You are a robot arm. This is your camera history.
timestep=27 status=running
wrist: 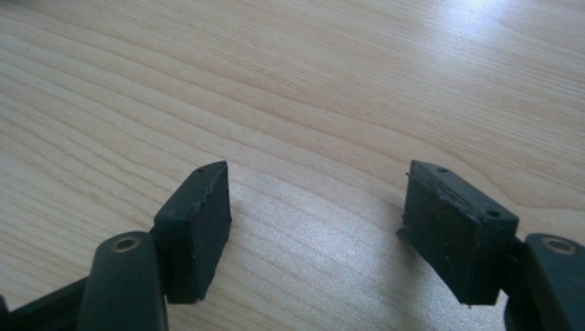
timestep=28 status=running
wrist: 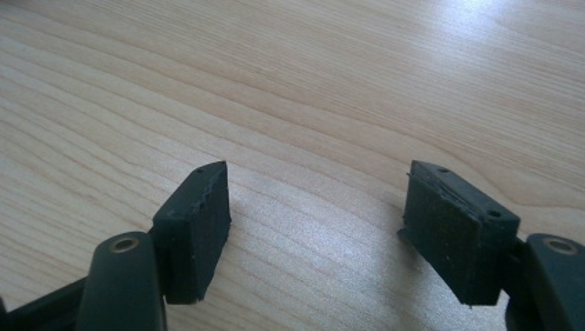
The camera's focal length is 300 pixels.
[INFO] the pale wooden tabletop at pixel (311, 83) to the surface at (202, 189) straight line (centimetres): 8.6
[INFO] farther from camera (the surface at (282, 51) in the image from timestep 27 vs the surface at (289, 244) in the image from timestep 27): surface at (282, 51) in the image from timestep 27
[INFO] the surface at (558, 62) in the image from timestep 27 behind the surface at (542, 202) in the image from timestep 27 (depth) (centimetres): 3.6
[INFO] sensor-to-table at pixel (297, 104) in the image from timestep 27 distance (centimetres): 13.5
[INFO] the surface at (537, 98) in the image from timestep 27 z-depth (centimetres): 13.5
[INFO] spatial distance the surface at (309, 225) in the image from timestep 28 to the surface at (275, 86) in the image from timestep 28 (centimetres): 6.9
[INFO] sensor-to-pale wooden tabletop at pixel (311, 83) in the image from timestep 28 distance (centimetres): 14.1
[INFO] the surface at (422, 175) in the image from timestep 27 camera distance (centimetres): 8.5
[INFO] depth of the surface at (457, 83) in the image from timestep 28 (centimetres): 14.1
